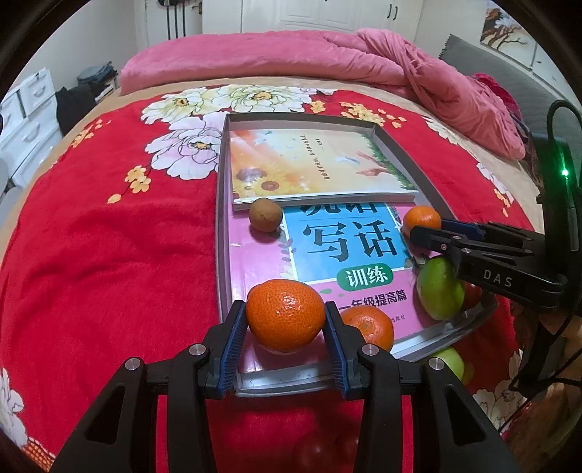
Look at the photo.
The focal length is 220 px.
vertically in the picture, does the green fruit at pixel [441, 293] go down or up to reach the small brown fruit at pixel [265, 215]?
up
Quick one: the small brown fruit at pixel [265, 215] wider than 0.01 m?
Yes
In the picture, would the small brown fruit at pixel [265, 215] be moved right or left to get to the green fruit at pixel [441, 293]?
right
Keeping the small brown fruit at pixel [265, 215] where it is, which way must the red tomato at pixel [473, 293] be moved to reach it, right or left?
left
